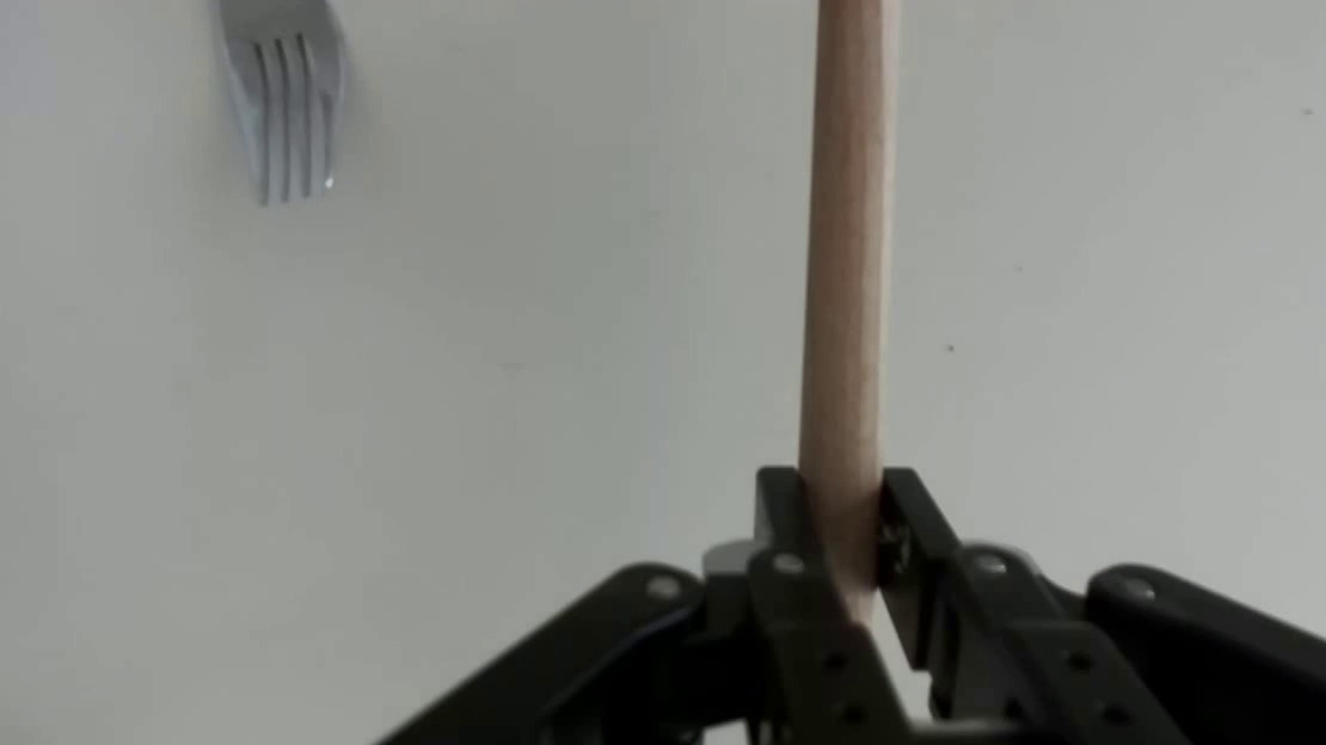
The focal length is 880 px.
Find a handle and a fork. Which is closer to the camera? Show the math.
Handle: pixel (847, 276), depth: about 14.5 cm
Fork: pixel (287, 114), depth: about 20.1 cm
Depths: 14.5 < 20.1
Closer to the camera: handle
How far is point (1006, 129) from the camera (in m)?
0.194
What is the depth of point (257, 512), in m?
0.235
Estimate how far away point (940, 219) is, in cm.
20.1
